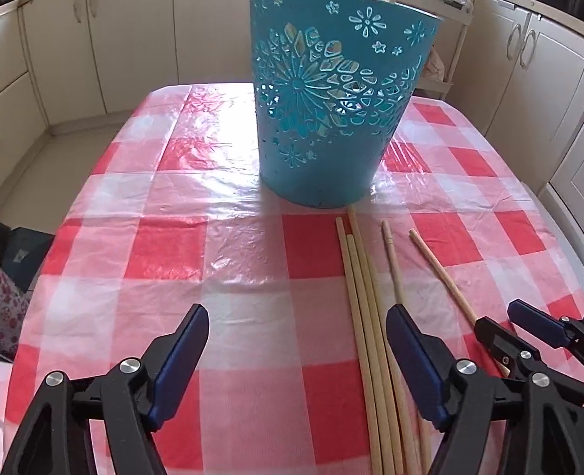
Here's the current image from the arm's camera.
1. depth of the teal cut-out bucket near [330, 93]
~14.6 cm.
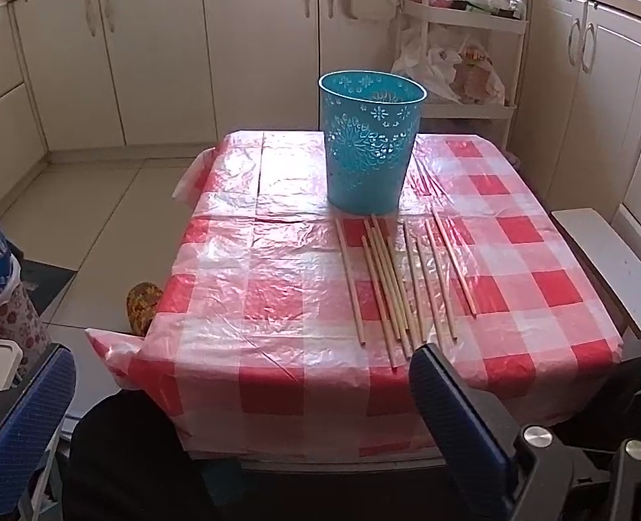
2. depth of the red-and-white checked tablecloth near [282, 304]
~40.4 cm.
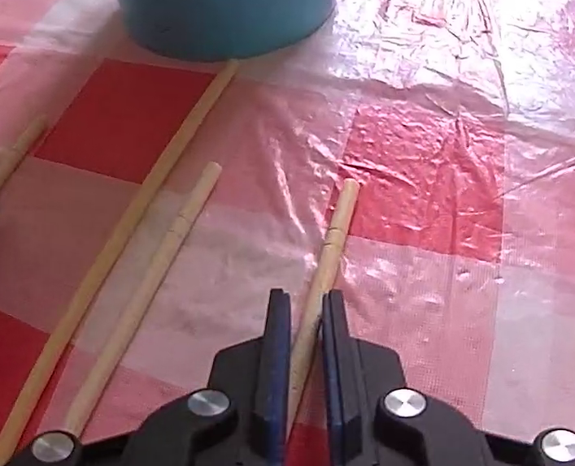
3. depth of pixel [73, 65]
~19.4 cm.
